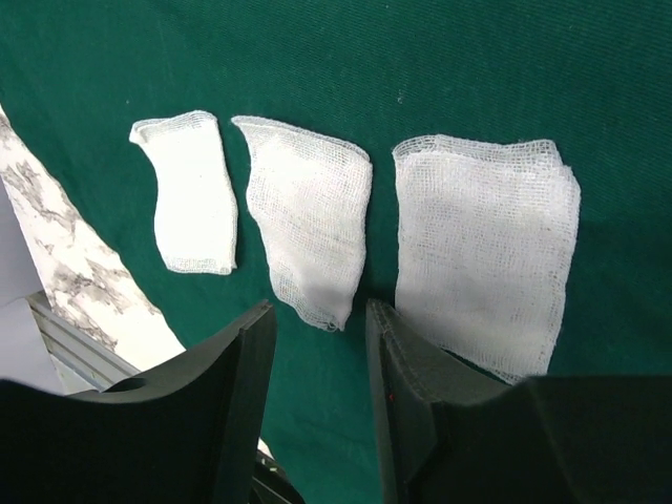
Tell me the distance from the viewpoint to the spot at pixel [291, 142]. Reply in plain English. -> Along the camera's viewing axis, the spot at pixel [291, 142] is 5.4 inches out.
Tell me the distance from the viewpoint to the spot at pixel [180, 442]. Reply in plain English. -> Along the camera's viewing axis, the spot at pixel [180, 442] is 2.3 inches out.
Tell me the distance from the viewpoint to the spot at pixel [521, 175]. Reply in plain English. -> Along the camera's viewing axis, the spot at pixel [521, 175] is 4.1 inches out.
Tell me the distance from the viewpoint to the spot at pixel [397, 489]. Reply in plain English. -> Along the camera's viewing axis, the spot at pixel [397, 489] is 3.2 inches out.
Tell me the distance from the viewpoint to the spot at pixel [418, 382]. Reply in plain English. -> Along the camera's viewing axis, the spot at pixel [418, 382] is 2.9 inches out.
Tell me the distance from the viewpoint to the spot at pixel [54, 357]. Reply in plain English. -> Along the camera's viewing axis, the spot at pixel [54, 357] is 17.2 inches out.
Estimate the true distance between the spot at pixel [397, 489] and the spot at pixel [521, 175]. Reply in plain English. -> The distance of the spot at pixel [397, 489] from the spot at pixel [521, 175] is about 3.1 inches.
